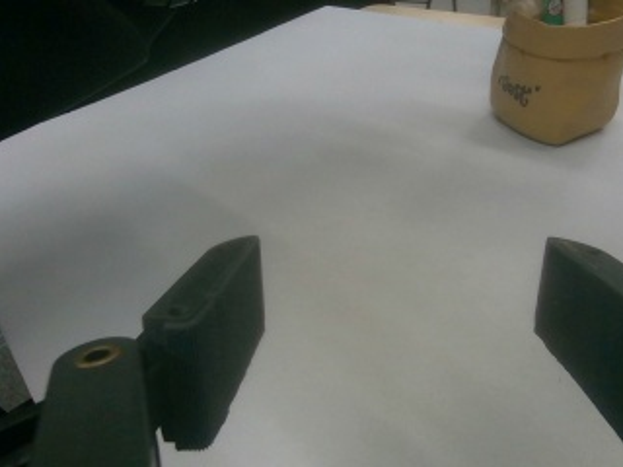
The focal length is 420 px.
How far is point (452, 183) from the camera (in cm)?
26.7
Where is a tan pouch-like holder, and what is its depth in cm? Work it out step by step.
Position in the image: (561, 63)
Edge pixels: (500, 47), (619, 78)
Span in the image = sqrt((619 - 500)^2 + (78 - 47)^2) = 123 px
True span ≈ 7.4 cm
Distance = focal length * true span / span in the image = 420 * 7.4 / 123 = 25.3 cm
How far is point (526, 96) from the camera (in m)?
0.27
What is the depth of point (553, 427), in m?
0.15
